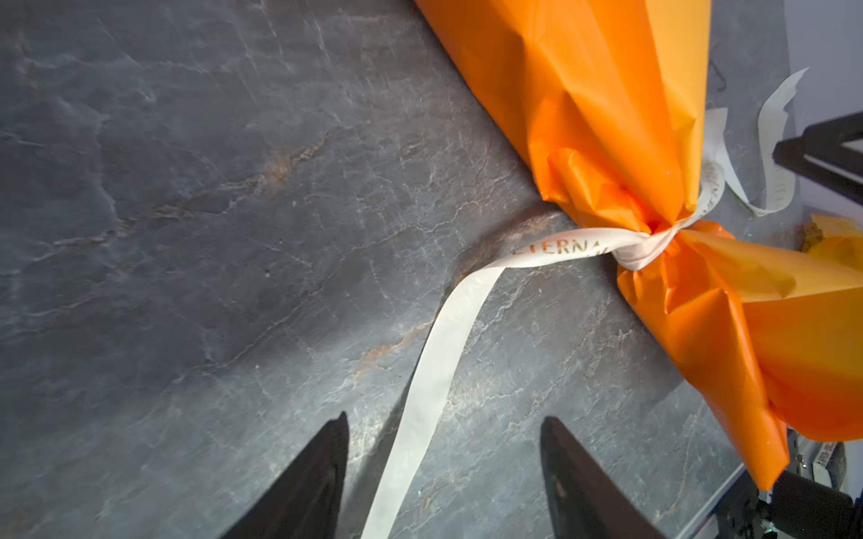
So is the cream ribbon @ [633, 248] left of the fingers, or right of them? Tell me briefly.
Should be right.

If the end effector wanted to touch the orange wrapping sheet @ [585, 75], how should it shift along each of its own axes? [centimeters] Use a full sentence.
You'd move 7.3 cm to the right, 9.9 cm up and 10.4 cm forward.

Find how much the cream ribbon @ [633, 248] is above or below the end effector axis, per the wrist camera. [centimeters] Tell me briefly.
That's 0.9 cm up, gripper frame.

